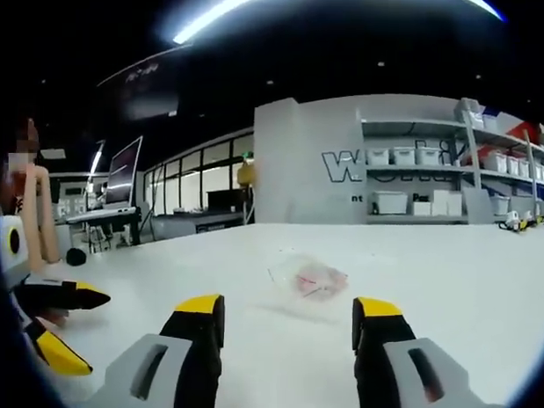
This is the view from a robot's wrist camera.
**Question:** If you measured straight from pixel [359, 273] to pixel [199, 246] with a ruler, what would you get?
Options: 711 mm | 477 mm | 320 mm
**Answer:** 477 mm

**Question:** If you measured straight from pixel [239, 363] to pixel [394, 171] with a ruler, what would you get?
Options: 2751 mm | 656 mm | 1057 mm | 1705 mm
**Answer:** 2751 mm

**Question:** If you measured straight from pixel [432, 226] to pixel [428, 189] with a ruler, what would you get?
Options: 988 mm | 261 mm | 508 mm | 1922 mm
**Answer:** 1922 mm

